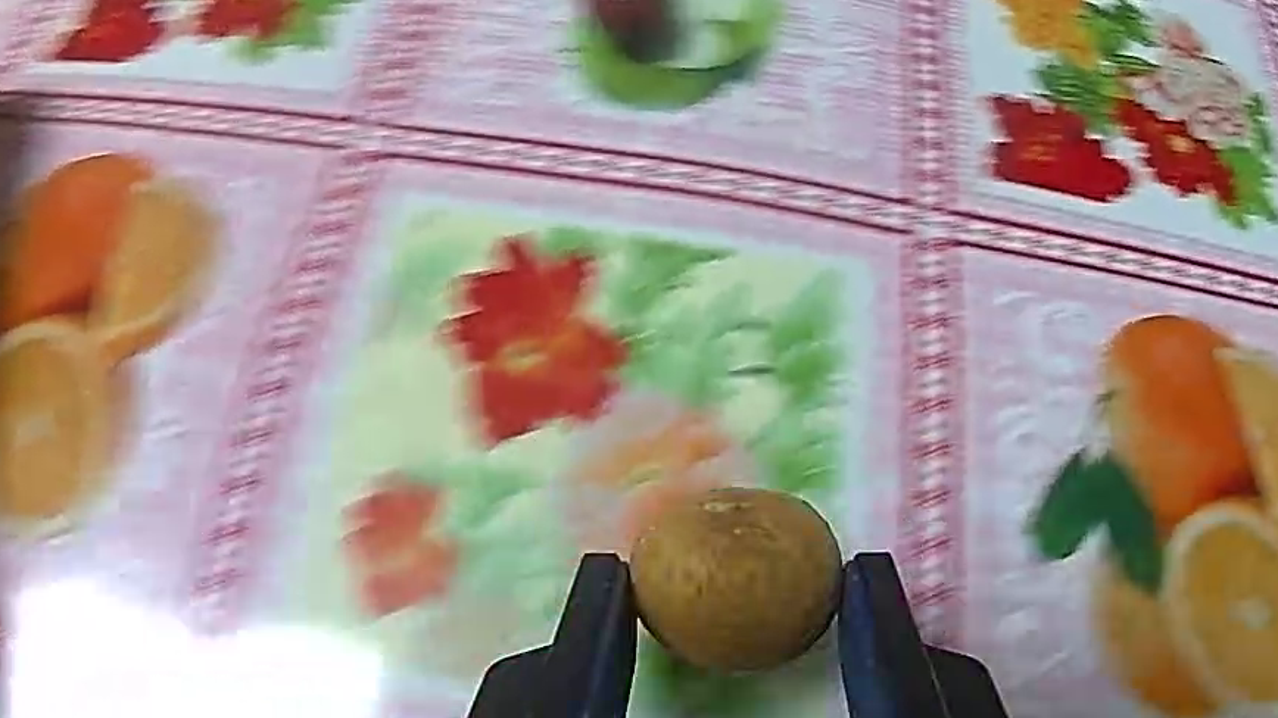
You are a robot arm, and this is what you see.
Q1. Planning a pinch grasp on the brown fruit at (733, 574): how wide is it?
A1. From the image, the width of the brown fruit at (733, 574) is estimated at 2.8 cm.

